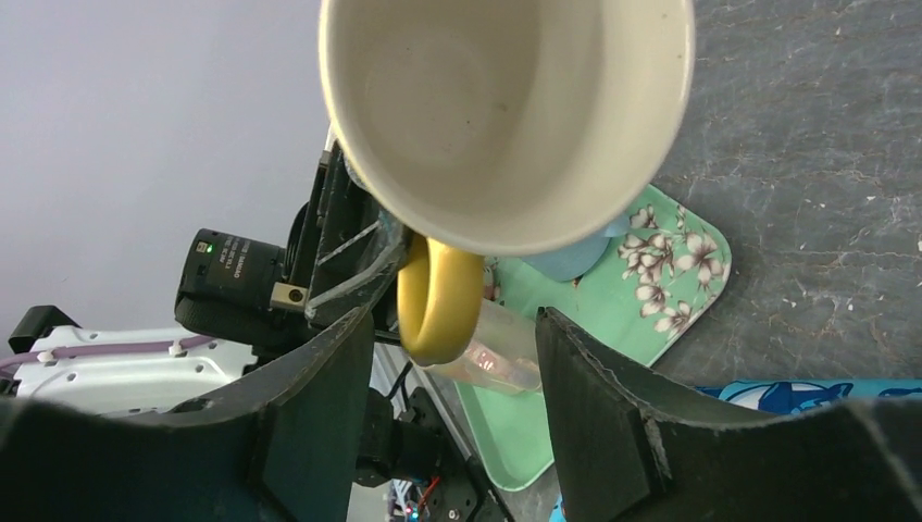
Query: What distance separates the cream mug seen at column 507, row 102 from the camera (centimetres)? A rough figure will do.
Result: 12 centimeters.
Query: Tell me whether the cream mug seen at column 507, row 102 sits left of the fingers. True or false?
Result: False.
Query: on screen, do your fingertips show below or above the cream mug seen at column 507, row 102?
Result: Below.
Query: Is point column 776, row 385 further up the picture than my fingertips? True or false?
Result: False.
